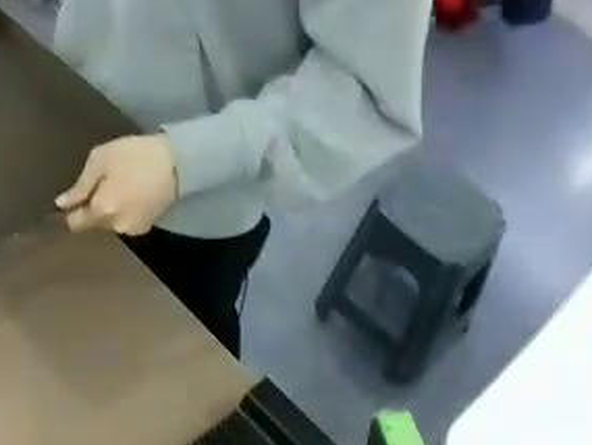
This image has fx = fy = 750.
How far from the camera would you say point 563,159 is? I need it in m. A rough figure will do. Leave out the unit. Answer: 2.5
i need the depth for point 497,279
I need it in m. A rough figure will do. Leave out the unit. Answer: 2.1
How far off is point 563,159 from point 566,248? I need it in m. A rough figure will do. Leave out the unit. Answer: 0.4
Find which of point 520,48 and point 566,248 lies farther from the camera. Answer: point 520,48
Which is more close to camera, point 416,375 or point 553,38? Answer: point 416,375
What is the depth value of point 310,165? I need it in m. A rough figure will do. Leave out the unit. Answer: 0.7
distance point 416,375 and point 553,38
I need it in m. A rough figure will do. Leave out the unit. Answer: 1.9
